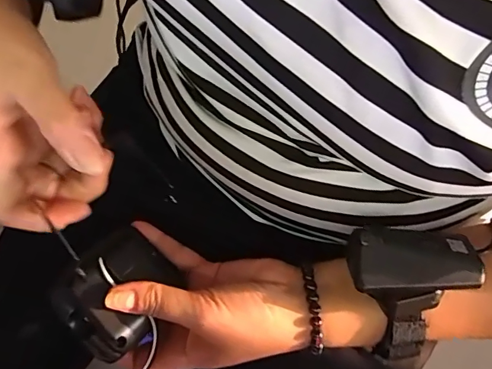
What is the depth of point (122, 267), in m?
0.276
